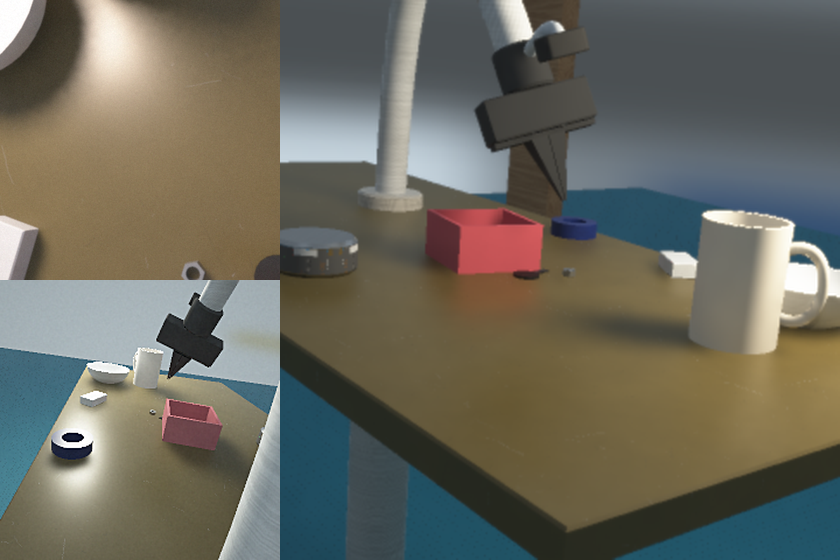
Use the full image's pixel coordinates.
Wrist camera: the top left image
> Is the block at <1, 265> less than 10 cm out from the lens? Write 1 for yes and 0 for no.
0
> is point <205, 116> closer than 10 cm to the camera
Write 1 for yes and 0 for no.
0
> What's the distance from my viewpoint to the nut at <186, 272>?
Around 21.6 cm.
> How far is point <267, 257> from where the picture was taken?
Depth: 20.3 cm.
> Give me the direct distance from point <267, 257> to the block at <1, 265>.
I'd say 17.8 cm.
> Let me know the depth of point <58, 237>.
It's roughly 25.7 cm from the lens.
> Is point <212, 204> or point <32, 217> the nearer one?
It looks like point <212, 204> is nearer.
